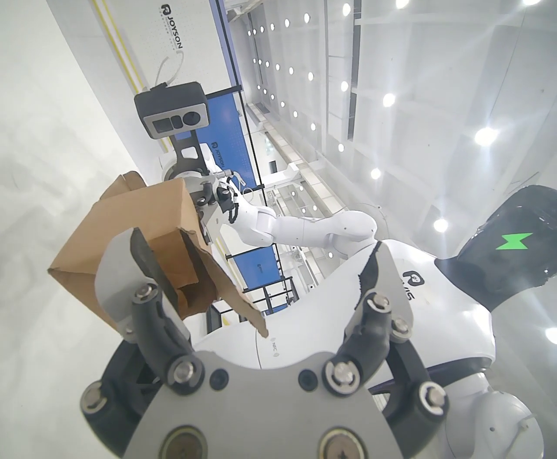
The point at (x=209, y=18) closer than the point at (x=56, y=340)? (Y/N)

N

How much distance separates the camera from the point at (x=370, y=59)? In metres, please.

3.72 meters.

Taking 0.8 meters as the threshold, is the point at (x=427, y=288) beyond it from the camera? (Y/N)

N

